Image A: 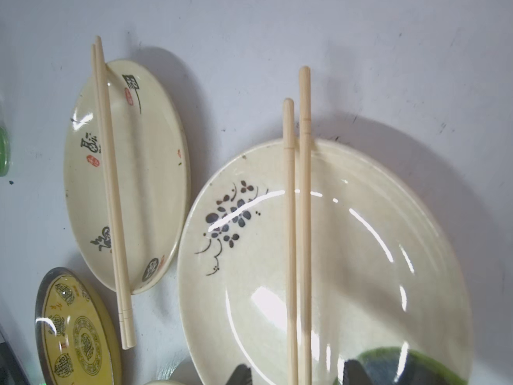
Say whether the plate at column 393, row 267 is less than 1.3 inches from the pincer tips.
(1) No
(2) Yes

1

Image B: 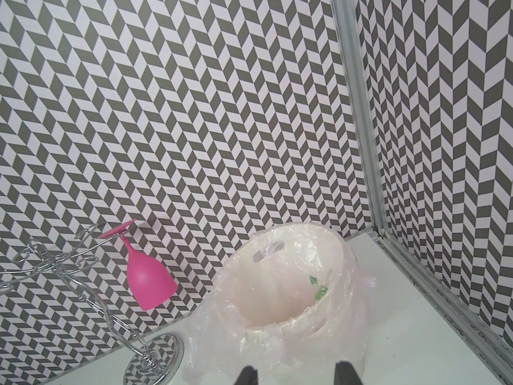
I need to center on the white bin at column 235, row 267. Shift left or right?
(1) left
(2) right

1

